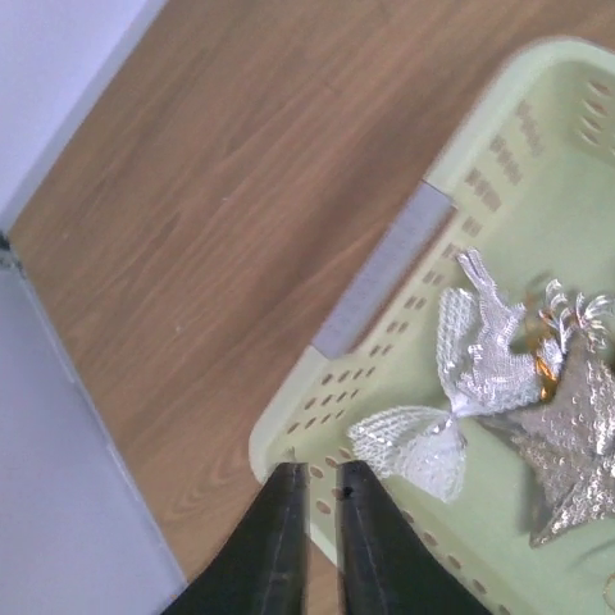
<question>Does reaching the silver star at <600, 467> mean moving the hand left or right?</question>
<answer>My answer: right.</answer>
<question>How far must the jaws travel forward to reach the level of the silver star at <600, 467>?</question>
<answer>0.098 metres from the fingertips.</answer>
